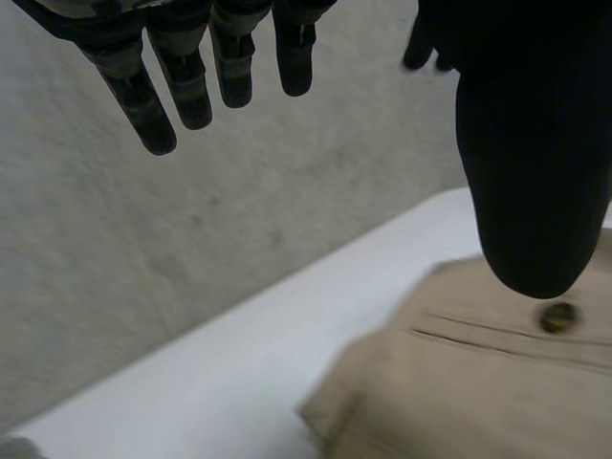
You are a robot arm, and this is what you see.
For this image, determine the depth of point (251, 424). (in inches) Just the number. 11.5
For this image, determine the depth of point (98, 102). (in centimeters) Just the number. 51.2
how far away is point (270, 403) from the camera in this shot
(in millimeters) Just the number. 312
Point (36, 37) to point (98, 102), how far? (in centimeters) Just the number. 9.9
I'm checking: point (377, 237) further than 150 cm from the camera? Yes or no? no
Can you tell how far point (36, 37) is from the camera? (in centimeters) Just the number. 47.7
